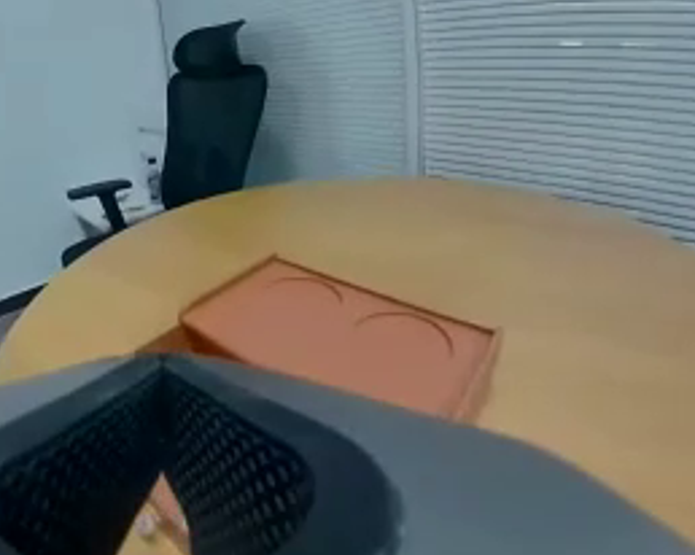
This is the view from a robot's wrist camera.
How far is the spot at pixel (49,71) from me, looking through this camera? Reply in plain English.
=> The spot at pixel (49,71) is at a depth of 123.7 cm.
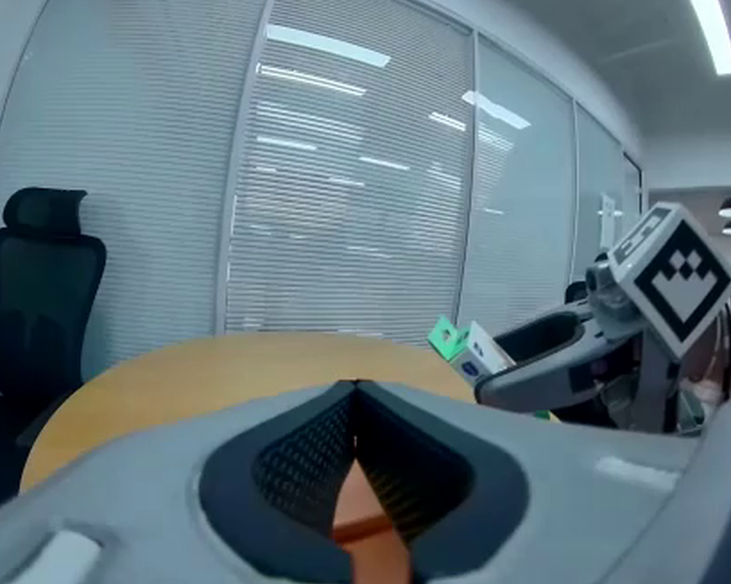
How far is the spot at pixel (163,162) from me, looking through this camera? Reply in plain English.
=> The spot at pixel (163,162) is at a depth of 77.4 cm.
